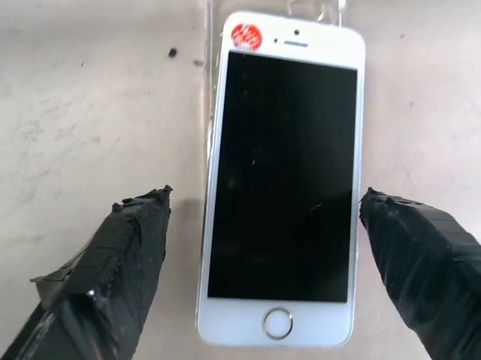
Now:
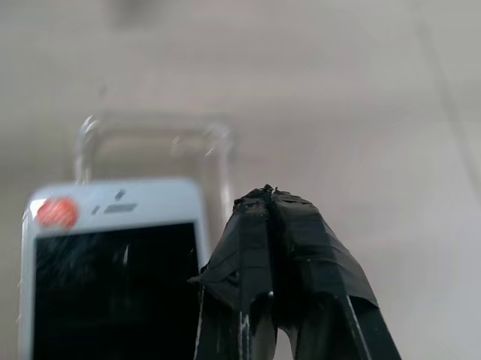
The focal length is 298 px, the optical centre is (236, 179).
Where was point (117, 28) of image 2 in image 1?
out of view
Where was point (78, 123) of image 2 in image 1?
out of view
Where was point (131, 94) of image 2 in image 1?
out of view
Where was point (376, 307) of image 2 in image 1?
on the gripper
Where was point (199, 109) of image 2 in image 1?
out of view
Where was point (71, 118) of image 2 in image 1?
out of view
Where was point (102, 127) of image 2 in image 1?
out of view
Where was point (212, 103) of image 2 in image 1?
out of view
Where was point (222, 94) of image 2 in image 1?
out of view
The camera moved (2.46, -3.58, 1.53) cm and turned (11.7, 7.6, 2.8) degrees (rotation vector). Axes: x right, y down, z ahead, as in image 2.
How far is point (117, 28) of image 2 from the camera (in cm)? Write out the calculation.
Same point in image 1: out of view, so can't triangulate
Estimated depth ≈ 12.8 cm
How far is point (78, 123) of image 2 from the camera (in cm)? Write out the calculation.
Same point in image 1: out of view, so can't triangulate
Estimated depth ≈ 11.5 cm
